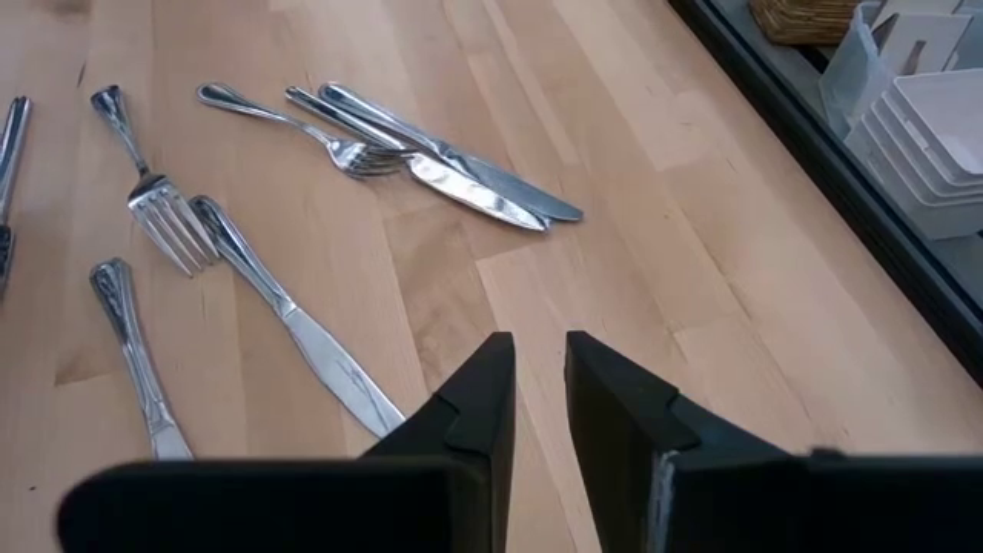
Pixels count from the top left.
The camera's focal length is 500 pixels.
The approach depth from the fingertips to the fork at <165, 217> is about 19.5 cm.
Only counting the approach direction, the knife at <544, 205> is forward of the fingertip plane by 22.3 cm.
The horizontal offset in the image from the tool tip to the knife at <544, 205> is 2.4 cm right.
